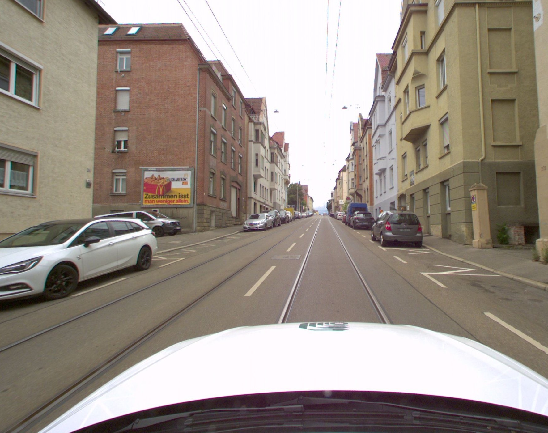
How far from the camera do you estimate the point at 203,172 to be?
23.5m

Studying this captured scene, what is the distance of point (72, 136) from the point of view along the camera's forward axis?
11.9m

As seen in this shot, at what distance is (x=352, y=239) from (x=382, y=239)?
2602mm

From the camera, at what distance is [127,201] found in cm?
2433

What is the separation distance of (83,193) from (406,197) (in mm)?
18311

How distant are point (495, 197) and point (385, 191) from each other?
16.7 metres

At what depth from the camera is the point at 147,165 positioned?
24195mm

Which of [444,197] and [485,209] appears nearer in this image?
[485,209]

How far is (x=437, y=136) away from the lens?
1462 centimetres

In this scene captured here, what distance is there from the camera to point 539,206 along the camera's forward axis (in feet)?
24.0

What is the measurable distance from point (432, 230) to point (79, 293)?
15344 mm

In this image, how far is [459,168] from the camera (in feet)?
39.3

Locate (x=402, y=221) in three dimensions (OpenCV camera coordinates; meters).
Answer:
(5.55, 0.23, 12.17)

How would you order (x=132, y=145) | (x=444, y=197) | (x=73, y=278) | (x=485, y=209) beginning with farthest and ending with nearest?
1. (x=132, y=145)
2. (x=444, y=197)
3. (x=485, y=209)
4. (x=73, y=278)

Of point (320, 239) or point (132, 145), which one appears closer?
point (320, 239)

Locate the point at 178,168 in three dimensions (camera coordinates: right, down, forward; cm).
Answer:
(-690, -354, 2371)

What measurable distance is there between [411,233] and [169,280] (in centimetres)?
957

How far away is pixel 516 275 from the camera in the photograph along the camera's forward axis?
6229 mm

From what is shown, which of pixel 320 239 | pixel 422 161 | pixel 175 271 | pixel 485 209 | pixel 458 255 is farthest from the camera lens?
pixel 422 161

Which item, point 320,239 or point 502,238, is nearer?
point 502,238

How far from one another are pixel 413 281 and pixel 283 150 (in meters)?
63.3

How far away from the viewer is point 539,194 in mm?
7325

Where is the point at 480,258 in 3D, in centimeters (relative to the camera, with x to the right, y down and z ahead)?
(657, 132, 867)
